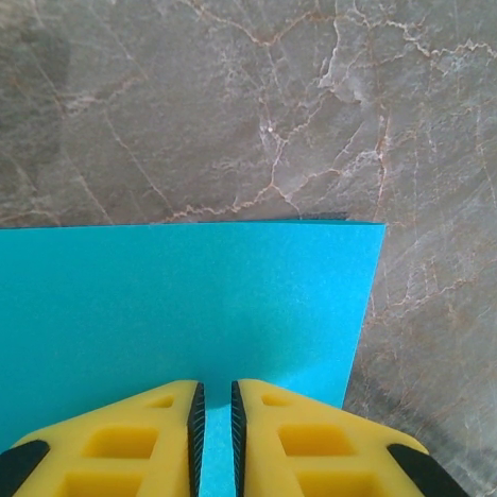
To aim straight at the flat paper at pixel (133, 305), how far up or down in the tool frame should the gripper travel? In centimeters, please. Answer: 2.8 cm up
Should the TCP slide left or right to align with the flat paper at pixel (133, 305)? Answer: Left
